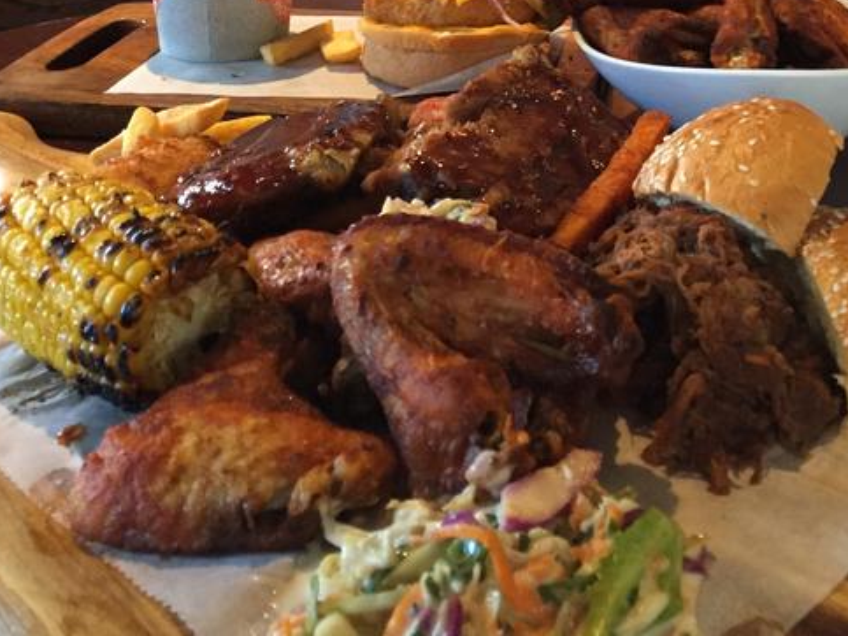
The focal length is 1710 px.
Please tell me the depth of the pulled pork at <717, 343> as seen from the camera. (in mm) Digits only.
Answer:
539
